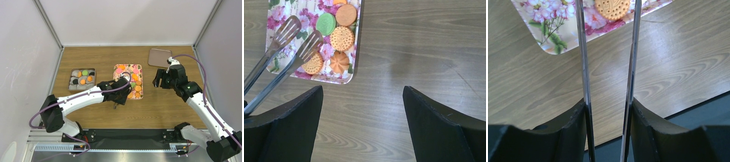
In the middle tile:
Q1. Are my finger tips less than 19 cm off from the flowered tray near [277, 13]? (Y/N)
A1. N

